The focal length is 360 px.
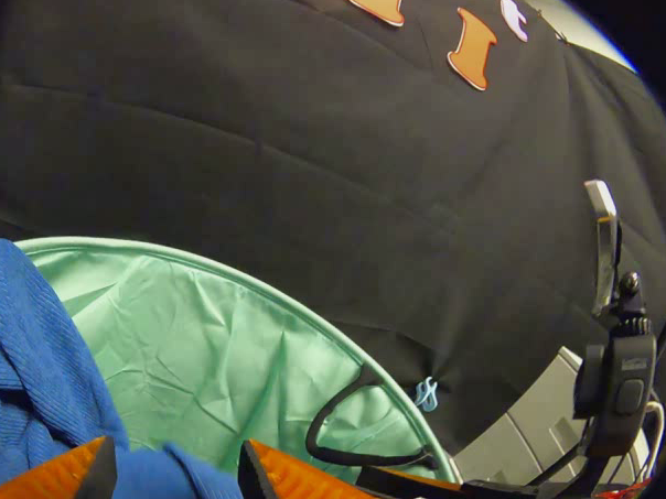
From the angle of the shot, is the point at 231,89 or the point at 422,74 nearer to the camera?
the point at 231,89

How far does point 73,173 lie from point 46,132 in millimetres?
111

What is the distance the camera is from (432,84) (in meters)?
0.727

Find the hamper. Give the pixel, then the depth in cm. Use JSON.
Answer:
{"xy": [184, 333], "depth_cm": 34.9}

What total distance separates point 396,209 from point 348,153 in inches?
7.19

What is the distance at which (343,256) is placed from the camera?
81.9cm

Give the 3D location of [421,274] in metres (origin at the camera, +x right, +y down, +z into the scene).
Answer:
(0.228, 0.063, 0.870)

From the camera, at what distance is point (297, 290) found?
82.1cm

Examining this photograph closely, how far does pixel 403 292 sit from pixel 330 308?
193mm

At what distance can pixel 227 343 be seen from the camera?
14.35 inches

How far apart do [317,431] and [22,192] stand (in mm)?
707

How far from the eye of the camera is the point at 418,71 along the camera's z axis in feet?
2.315

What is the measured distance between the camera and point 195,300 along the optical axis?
351 mm

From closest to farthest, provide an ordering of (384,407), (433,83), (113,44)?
(384,407), (113,44), (433,83)

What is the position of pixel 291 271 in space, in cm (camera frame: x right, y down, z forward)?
(-9.3, 5.6, 79.2)

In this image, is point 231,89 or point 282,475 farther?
point 231,89

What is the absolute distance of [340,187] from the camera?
74.2 cm

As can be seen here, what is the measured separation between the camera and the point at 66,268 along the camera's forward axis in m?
0.237
